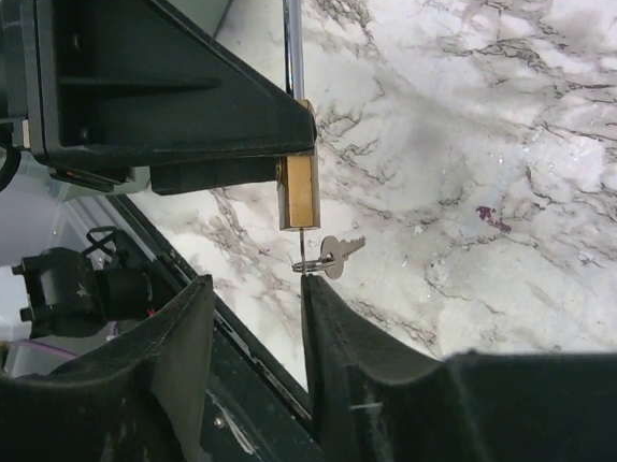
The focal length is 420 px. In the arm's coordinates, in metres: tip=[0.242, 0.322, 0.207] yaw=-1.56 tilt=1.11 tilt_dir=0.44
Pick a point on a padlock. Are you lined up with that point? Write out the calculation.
Padlock: pixel (298, 190)
Going straight down, the gripper lands at: (447, 271)
Offset right in the image ~ 0.013 m, ignoring height (the point only appears left of the landing spot because of the viewpoint)
Offset up in the image ~ 0.032 m
Image right, in the arm's axes = (cos(yaw), sin(yaw)) = (cos(-1.56), sin(-1.56)) = (0.011, -1.000)
Image up, in the arm's axes = (-sin(yaw), cos(yaw)) = (1.000, 0.011)
Move = offset right * image right + offset up * image up = 0.013 * (0.011, -1.000) + 0.032 * (1.000, 0.011) = (0.032, -0.013) m
Target = tip + move = (0.242, 0.322) + (0.032, -0.013) = (0.274, 0.309) m
Distance to move = sqrt(0.032**2 + (-0.013)**2) = 0.035 m
Lined up (within 0.02 m)? 0.035 >= 0.02, so no
